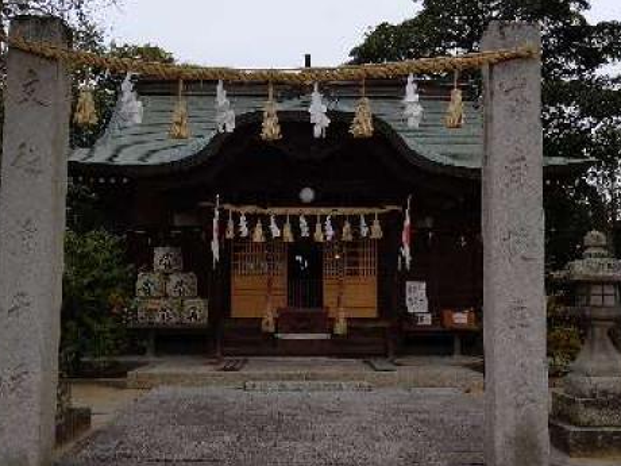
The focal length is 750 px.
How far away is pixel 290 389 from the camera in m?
11.6

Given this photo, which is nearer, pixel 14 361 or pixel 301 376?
pixel 14 361

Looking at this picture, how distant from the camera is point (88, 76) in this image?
616 centimetres

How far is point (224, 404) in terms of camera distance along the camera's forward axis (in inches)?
379

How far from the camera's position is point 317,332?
14.4m

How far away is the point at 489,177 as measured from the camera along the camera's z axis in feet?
19.3

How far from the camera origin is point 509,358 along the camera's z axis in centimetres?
570

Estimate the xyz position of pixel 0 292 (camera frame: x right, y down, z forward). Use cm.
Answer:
(-236, 45, 574)

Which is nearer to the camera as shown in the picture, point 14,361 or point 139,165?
point 14,361

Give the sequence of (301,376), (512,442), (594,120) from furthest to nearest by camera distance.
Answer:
(594,120)
(301,376)
(512,442)

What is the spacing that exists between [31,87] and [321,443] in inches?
160

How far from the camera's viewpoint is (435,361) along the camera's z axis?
14075 millimetres

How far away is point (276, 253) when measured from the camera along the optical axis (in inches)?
578

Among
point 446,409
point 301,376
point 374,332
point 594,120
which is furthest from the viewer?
point 594,120

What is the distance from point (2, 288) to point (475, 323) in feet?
34.9

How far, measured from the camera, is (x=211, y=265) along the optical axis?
1457cm

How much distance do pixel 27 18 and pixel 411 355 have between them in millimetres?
10509

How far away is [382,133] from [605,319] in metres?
6.64

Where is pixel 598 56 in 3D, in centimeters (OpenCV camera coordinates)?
(891, -546, 2335)

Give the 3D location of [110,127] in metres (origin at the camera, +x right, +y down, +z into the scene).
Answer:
(-4.75, -2.49, 17.90)

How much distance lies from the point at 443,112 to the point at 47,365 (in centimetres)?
1525

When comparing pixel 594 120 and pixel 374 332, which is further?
pixel 594 120

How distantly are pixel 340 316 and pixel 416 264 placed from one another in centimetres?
203
